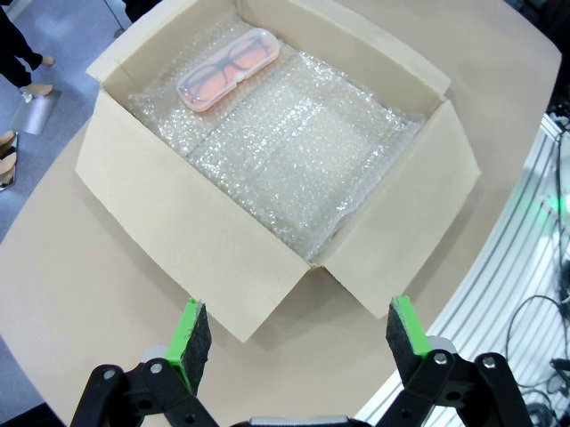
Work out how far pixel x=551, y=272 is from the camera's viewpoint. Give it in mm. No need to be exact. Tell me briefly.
Pixel x=551, y=272 appears at a camera distance of 531 mm.
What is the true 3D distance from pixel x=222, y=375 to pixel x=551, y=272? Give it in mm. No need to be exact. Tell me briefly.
Pixel x=551, y=272 lies at a distance from pixel x=222, y=375 of about 692 mm.
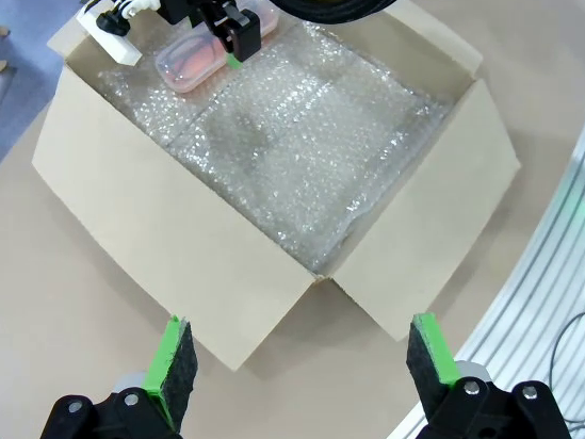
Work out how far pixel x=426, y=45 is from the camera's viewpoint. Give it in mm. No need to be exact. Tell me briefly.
Pixel x=426, y=45 appears at a camera distance of 352 mm.
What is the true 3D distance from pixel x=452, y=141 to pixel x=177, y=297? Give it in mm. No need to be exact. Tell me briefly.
Pixel x=177, y=297 lies at a distance from pixel x=452, y=141 of about 286 mm.
